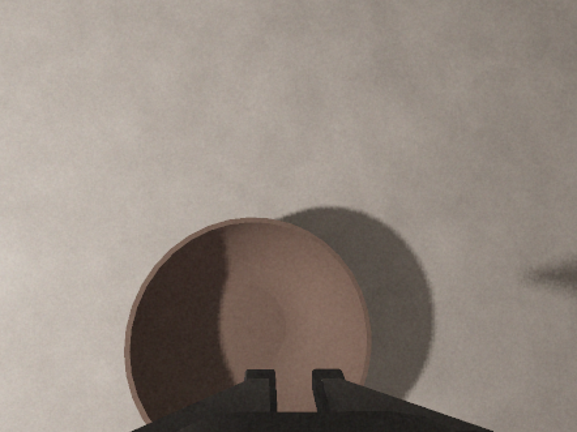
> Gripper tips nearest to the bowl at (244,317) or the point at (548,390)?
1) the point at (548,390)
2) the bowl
2
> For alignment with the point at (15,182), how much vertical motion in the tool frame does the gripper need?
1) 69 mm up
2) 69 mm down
1
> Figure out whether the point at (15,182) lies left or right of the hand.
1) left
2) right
1
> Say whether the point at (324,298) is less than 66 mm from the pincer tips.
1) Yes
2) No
2
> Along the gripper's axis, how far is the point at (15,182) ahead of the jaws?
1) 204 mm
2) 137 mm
2
